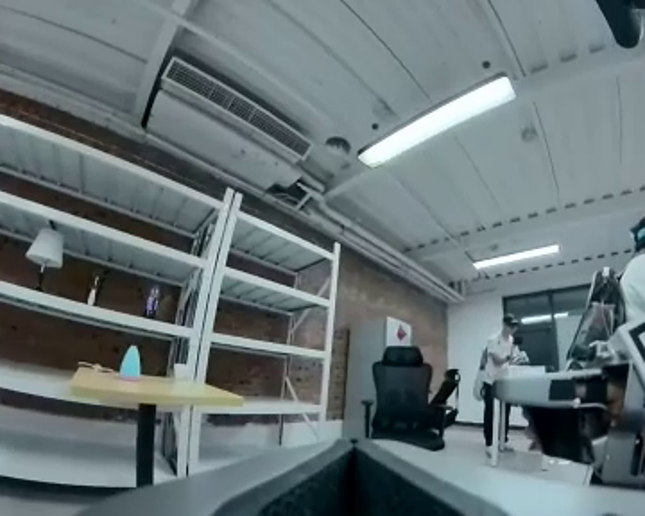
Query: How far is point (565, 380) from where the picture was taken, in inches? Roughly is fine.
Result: 7
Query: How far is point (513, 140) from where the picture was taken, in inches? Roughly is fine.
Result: 79
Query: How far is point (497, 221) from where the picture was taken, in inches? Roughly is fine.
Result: 120
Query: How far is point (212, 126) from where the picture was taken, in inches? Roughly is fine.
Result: 79
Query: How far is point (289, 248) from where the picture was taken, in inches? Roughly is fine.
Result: 87
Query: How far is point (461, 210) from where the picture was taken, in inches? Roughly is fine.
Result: 119
